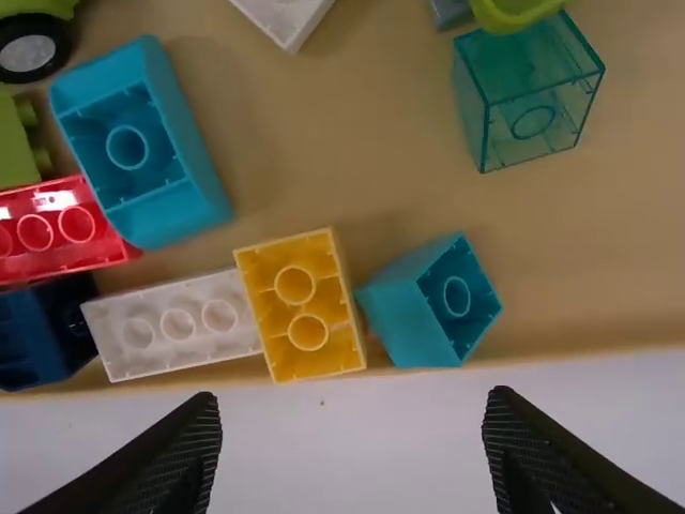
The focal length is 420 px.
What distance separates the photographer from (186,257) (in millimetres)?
159

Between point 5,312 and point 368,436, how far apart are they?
13.8 centimetres

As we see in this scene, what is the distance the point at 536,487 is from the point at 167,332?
129mm

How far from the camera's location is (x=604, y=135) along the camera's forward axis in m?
0.14

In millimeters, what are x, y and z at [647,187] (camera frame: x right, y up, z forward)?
(102, 25, 143)

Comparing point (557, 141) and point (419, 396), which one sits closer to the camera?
point (557, 141)

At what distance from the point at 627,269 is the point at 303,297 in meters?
0.12

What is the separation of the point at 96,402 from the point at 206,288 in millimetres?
80

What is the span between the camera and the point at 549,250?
0.15 metres

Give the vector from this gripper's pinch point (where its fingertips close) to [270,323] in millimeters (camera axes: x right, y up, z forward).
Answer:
(-28, 13, 47)

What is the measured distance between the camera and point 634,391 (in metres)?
0.16

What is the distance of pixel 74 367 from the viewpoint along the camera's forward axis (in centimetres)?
14.6

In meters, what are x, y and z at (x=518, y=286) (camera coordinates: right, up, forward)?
(0.061, -0.009, 0.153)

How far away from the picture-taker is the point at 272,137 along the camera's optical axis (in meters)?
0.15

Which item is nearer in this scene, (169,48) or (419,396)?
(169,48)

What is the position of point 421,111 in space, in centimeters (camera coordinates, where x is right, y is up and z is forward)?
(2.4, 5.1, 14.2)

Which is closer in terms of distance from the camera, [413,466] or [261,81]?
[261,81]

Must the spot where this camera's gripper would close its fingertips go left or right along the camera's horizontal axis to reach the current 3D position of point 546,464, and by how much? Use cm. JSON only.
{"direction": "right", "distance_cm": 3.1}

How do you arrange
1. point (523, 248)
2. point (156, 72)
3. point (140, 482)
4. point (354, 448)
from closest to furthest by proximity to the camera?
point (140, 482) < point (156, 72) < point (523, 248) < point (354, 448)

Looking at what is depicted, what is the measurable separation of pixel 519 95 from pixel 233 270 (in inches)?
4.15

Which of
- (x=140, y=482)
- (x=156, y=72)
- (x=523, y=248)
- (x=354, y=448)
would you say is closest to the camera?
(x=140, y=482)

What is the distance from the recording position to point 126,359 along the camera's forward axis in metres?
0.16

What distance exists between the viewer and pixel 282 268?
0.451ft

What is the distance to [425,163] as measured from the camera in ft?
0.48

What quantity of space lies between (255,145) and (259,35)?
0.04 metres

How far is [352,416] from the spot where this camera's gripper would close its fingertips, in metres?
0.08

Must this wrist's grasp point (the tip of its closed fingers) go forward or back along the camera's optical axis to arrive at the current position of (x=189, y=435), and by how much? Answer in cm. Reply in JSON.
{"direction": "back", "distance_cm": 1.7}
